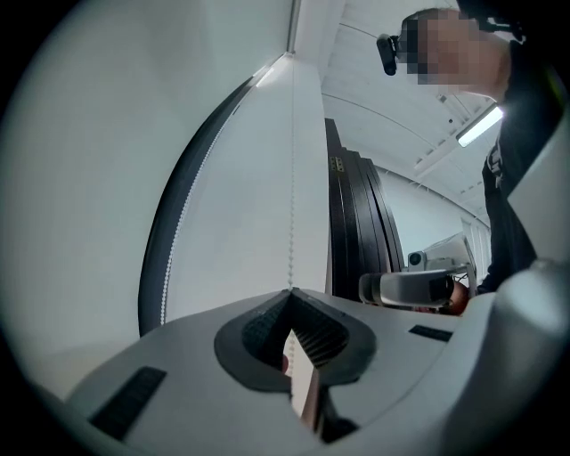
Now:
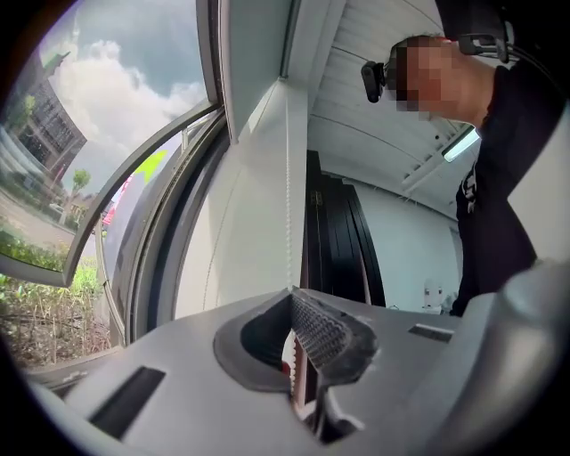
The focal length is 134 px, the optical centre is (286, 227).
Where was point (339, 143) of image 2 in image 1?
[350, 124]
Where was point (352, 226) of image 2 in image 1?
[372, 201]
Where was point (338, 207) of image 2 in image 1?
[357, 181]
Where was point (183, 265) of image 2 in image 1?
[181, 234]
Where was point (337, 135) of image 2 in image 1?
[347, 115]
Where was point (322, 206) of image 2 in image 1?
[344, 173]
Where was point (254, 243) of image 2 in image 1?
[269, 204]
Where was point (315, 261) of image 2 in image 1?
[340, 232]
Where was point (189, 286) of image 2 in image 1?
[187, 260]
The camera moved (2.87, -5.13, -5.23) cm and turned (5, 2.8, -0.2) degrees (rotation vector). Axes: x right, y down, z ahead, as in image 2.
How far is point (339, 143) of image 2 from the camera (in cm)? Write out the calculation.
Same point in image 1: (350, 124)
Lens distortion: too large to triangulate
Depth ≈ 138.5 cm
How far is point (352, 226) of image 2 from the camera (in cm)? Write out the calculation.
Same point in image 1: (372, 201)
Lens distortion: too large to triangulate
Depth ≈ 51.5 cm
